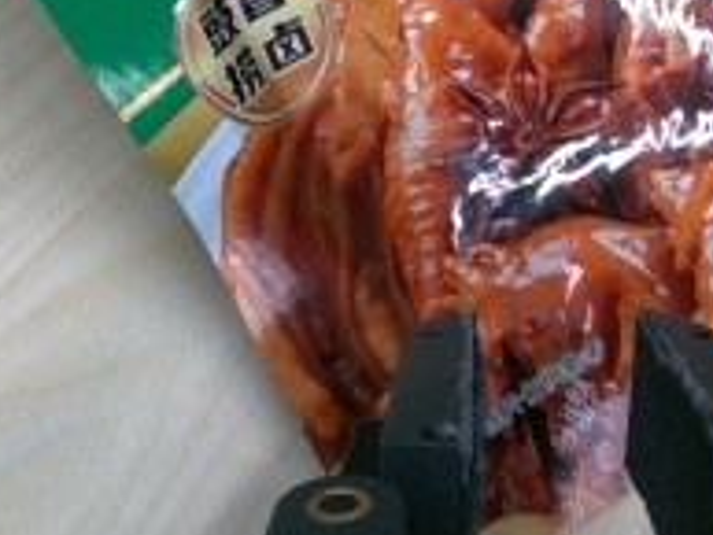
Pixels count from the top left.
Give the depth of the surface at (x=393, y=71) relative to the camera. Measure in millimeters.
130 mm.
Give the depth of the surface at (x=94, y=333) relative to the camera. Measure in millimeters.
147 mm.
Give the depth of the surface at (x=31, y=344) relative to the camera. Measure in millimeters.
146 mm.
